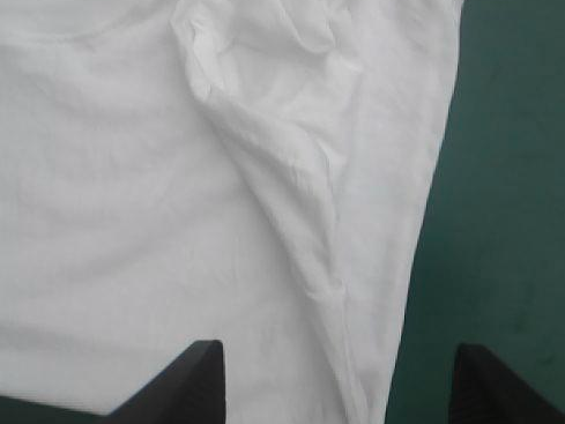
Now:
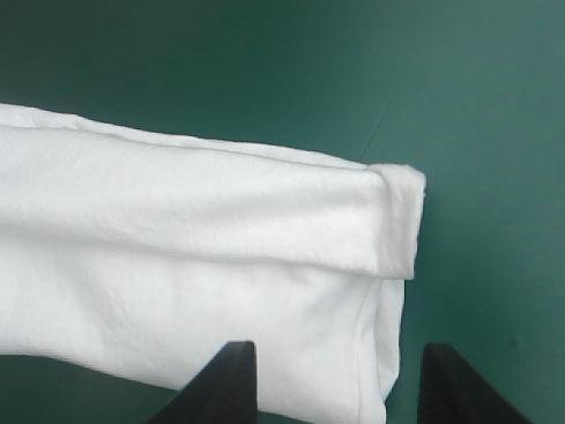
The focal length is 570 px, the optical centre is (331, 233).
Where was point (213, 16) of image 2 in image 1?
out of view
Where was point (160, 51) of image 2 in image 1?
out of view
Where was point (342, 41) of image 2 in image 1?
out of view
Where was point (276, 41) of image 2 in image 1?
out of view
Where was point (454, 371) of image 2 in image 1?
on the gripper
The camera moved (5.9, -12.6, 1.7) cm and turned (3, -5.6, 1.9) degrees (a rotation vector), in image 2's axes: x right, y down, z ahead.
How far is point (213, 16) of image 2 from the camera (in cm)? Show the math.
Same point in image 1: out of view, so can't triangulate
Estimated depth ~ 28.1 cm
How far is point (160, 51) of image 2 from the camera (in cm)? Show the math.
Same point in image 1: out of view, so can't triangulate
Estimated depth ~ 28.7 cm
